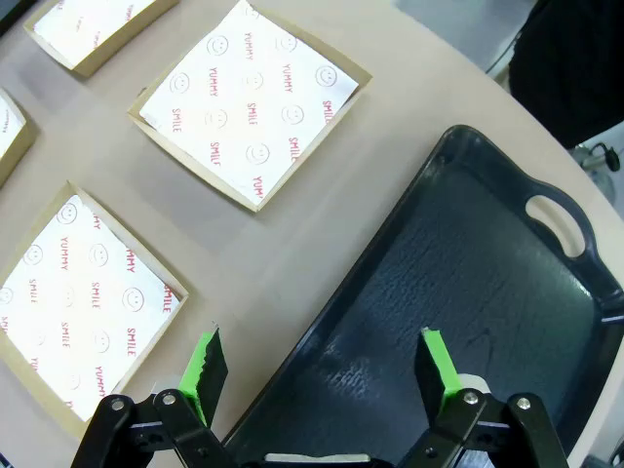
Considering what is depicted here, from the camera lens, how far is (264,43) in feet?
0.863

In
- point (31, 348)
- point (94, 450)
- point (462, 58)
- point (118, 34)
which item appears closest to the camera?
point (94, 450)

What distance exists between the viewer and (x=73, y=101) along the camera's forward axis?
0.823 feet

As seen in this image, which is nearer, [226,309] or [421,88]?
[226,309]

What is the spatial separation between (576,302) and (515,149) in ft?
0.543

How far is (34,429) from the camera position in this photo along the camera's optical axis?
0.657 feet

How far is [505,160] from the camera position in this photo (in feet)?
0.873

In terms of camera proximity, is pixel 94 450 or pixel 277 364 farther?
pixel 277 364

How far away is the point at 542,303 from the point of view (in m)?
0.272

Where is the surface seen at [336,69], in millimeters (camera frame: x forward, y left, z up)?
(281, -20, 151)

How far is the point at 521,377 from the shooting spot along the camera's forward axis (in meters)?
0.258

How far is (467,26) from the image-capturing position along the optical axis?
1004mm

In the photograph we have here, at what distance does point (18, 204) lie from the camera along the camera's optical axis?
23.0 centimetres

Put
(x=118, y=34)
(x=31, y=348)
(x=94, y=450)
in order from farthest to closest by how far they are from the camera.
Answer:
(x=118, y=34)
(x=31, y=348)
(x=94, y=450)

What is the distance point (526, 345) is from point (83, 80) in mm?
471

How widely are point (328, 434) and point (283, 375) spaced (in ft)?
0.198

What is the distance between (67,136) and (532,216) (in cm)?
42.6

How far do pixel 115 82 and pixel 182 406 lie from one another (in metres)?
0.293

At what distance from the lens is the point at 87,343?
222 mm

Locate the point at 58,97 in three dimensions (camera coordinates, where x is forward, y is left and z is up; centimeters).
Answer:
(24.9, 24.0, 13.6)

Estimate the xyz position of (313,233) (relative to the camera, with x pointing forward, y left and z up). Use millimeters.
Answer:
(259, 0, 7)

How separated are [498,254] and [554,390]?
0.491 feet

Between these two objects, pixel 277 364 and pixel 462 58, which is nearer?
pixel 277 364
